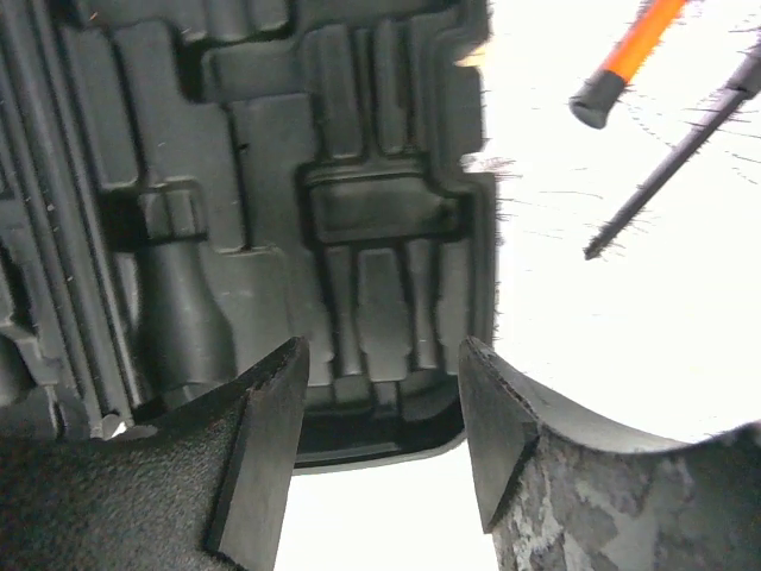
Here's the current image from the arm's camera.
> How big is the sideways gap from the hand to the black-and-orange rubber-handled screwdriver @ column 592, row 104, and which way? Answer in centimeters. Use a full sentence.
Centering the tool tip on the black-and-orange rubber-handled screwdriver @ column 592, row 104 calls for a sideways translation of 7.6 cm to the right.
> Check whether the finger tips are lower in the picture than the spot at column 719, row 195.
Yes.
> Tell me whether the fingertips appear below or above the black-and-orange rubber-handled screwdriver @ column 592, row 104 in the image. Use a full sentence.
The fingertips appear below the black-and-orange rubber-handled screwdriver @ column 592, row 104 in the image.
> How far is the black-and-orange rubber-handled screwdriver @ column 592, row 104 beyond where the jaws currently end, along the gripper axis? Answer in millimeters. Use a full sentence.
Along where the gripper points, the separation between its tips and the black-and-orange rubber-handled screwdriver @ column 592, row 104 is 79 mm.
